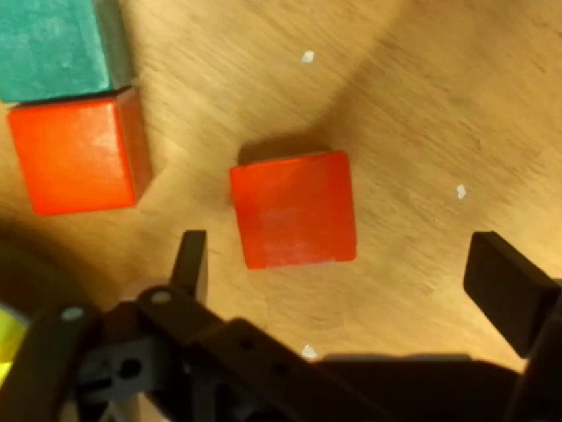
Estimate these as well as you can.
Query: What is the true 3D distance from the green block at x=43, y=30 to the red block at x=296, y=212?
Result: Approx. 9.8cm.
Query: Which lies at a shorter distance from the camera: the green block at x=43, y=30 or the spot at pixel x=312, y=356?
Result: The green block at x=43, y=30.
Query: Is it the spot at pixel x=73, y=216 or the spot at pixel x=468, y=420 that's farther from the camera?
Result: The spot at pixel x=73, y=216.
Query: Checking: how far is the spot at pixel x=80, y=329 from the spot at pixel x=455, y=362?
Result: Approx. 7.5cm.
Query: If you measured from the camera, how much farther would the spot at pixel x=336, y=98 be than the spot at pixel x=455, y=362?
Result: Approx. 8.7cm.
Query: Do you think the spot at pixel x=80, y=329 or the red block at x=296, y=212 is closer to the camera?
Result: The spot at pixel x=80, y=329.
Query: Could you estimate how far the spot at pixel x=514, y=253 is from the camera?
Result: Approx. 14.2cm.
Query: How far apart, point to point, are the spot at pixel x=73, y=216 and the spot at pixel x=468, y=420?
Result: Approx. 16.5cm.
